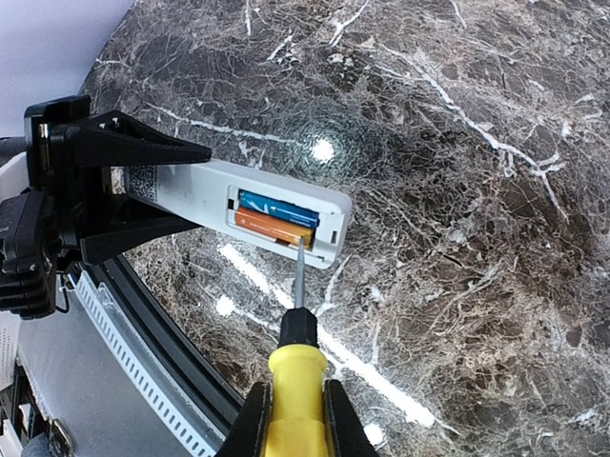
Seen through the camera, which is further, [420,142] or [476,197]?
[420,142]

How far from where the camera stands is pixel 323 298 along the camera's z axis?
27.6 centimetres

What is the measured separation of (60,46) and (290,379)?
70.1cm

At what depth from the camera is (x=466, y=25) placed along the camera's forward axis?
9.43 inches

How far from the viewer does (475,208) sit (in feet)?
0.758

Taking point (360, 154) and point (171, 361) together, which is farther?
point (171, 361)

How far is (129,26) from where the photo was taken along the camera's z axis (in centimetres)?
46.5

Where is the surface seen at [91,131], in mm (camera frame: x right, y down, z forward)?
(-101, -48, 134)

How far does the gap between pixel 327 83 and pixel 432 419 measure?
12.52 inches

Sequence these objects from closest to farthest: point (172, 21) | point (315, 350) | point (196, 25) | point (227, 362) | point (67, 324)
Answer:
point (315, 350) → point (227, 362) → point (196, 25) → point (172, 21) → point (67, 324)

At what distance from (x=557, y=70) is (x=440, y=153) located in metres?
0.146

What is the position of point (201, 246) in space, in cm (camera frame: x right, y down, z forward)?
(-9.9, 1.7, 33.4)

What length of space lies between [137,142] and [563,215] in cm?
29.9

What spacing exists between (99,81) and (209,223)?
50.4 centimetres

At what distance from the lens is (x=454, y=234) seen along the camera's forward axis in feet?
0.776

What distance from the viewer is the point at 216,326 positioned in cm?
31.8

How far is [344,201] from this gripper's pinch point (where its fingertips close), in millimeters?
90

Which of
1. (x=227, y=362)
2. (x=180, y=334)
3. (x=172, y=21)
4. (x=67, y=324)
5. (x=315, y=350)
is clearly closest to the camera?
(x=315, y=350)

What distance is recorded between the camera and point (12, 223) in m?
0.086

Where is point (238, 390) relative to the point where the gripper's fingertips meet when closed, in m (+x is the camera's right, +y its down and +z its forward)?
(-0.059, 0.112, 0.208)

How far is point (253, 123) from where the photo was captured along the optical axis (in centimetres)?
32.3

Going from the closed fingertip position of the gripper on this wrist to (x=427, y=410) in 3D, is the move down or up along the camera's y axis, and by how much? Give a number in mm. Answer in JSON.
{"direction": "down", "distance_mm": 99}

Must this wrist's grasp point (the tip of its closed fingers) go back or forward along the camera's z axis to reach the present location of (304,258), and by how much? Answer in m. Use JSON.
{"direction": "forward", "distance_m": 0.068}

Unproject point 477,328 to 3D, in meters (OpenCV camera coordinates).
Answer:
(0.142, 0.078, 0.221)

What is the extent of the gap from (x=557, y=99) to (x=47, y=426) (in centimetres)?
97.6

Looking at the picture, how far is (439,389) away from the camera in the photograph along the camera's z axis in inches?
8.94

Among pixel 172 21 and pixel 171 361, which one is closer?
pixel 171 361
